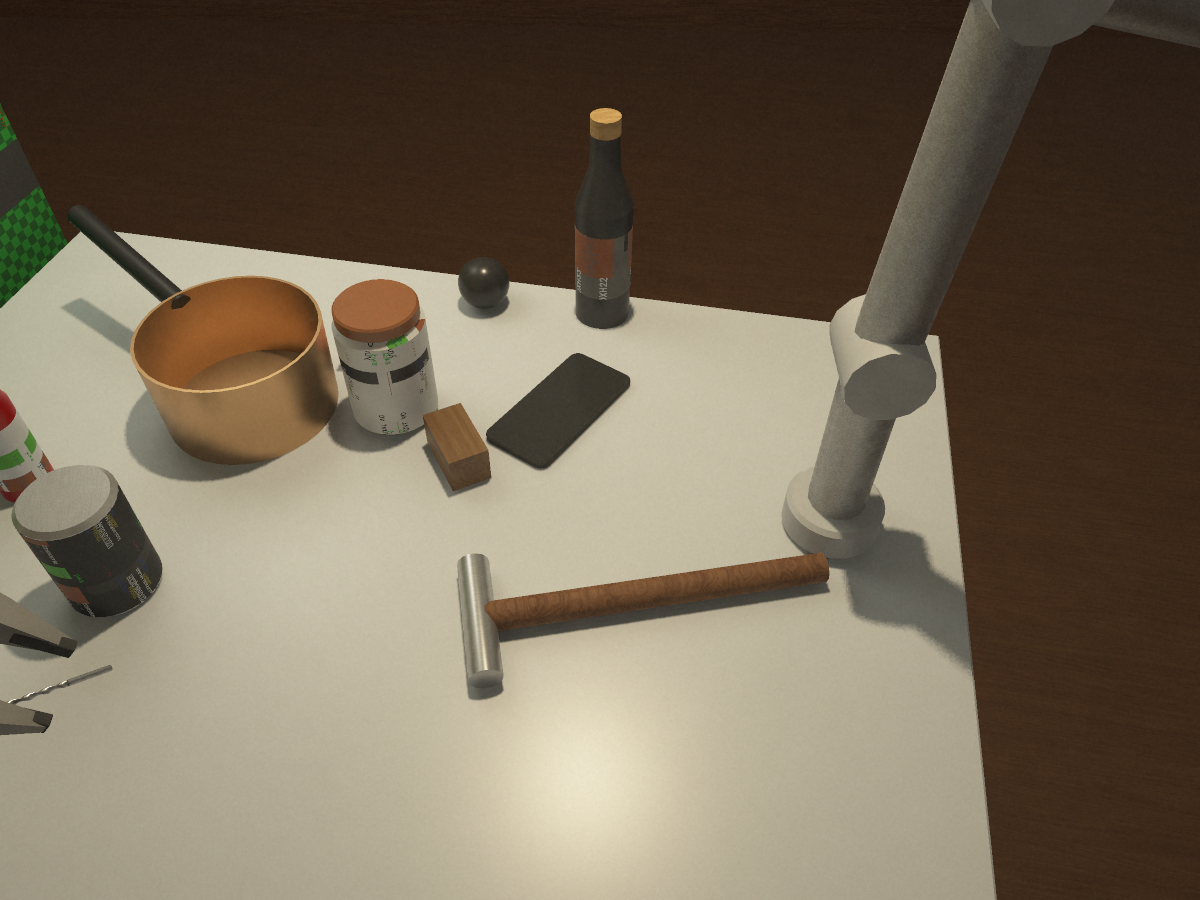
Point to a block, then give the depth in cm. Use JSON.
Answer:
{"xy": [457, 446], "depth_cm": 82.5}

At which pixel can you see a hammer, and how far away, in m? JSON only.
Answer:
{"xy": [605, 600], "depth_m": 0.730}

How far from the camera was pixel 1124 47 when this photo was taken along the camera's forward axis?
379.7 centimetres

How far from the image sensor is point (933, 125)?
540 millimetres

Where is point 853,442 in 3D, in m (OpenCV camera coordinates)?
(0.197, -0.006, 0.710)

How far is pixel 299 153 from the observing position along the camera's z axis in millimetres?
3108

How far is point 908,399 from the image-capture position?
0.659 metres

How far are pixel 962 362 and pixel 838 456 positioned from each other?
1861 mm

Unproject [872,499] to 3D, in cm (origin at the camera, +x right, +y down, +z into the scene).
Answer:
(23.7, 4.3, 79.2)

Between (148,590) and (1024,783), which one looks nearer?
(148,590)

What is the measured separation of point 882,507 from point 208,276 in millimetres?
791

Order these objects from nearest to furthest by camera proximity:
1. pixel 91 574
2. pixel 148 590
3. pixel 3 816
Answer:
pixel 3 816 < pixel 91 574 < pixel 148 590

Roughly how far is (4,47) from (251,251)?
350.8 centimetres

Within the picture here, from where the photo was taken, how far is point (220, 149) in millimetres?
3120

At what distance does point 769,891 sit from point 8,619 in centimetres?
48.6

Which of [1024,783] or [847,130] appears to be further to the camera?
[847,130]

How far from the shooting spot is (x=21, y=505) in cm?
67.8

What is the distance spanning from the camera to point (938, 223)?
56.6 cm

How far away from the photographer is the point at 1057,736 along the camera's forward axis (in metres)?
1.685
